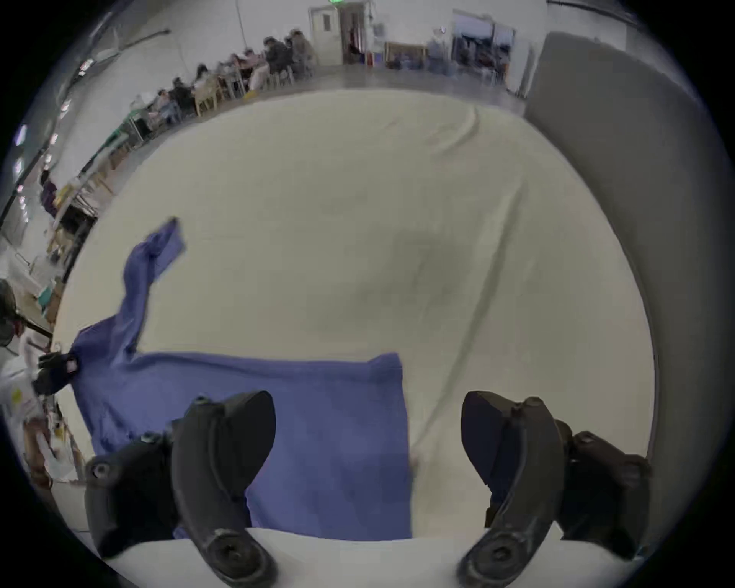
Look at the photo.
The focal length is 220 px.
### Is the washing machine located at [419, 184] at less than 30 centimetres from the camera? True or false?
washing machine not found

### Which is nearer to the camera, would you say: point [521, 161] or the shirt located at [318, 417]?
shirt located at [318, 417]

